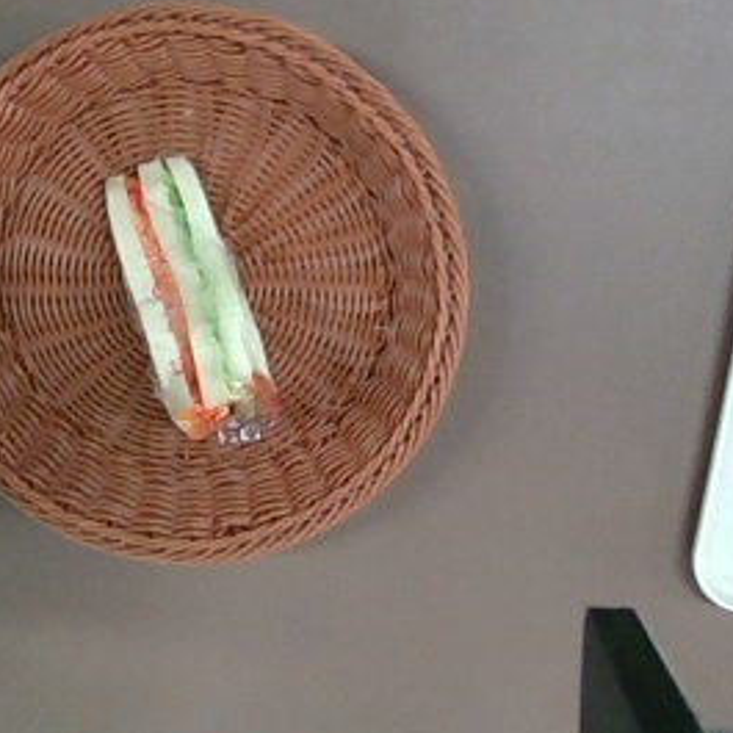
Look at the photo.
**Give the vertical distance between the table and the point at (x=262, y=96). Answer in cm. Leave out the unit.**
1.5

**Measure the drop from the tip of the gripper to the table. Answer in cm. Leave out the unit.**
44.5

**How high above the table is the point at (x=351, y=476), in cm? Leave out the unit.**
5.1

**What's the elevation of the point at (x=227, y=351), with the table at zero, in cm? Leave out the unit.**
9.9

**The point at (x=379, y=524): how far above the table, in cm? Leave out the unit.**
0.0

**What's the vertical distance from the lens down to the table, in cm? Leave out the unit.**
59.8

